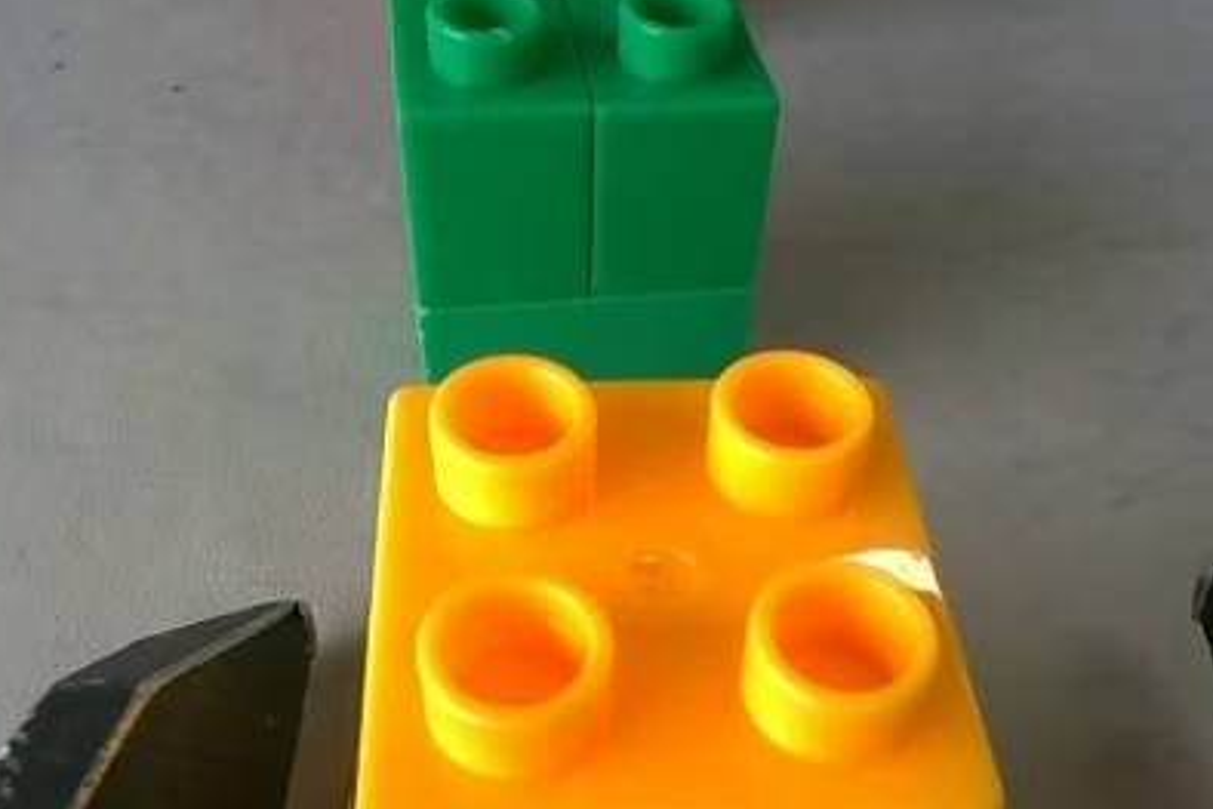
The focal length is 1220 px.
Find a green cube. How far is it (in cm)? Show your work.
Pixel: (494, 106)
Edges: (399, 109), (586, 96)
Size in pixels = √((586 − 399)² + (109 − 96)²) = 187 px
Physical size ≈ 1.6 cm
Distance from the camera = focal length × physical size / size in pixels = 1220 × 1.6 / 187 = 10.4 cm
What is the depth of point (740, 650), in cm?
7.2
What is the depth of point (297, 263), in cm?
13.7
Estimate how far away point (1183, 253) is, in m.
0.14
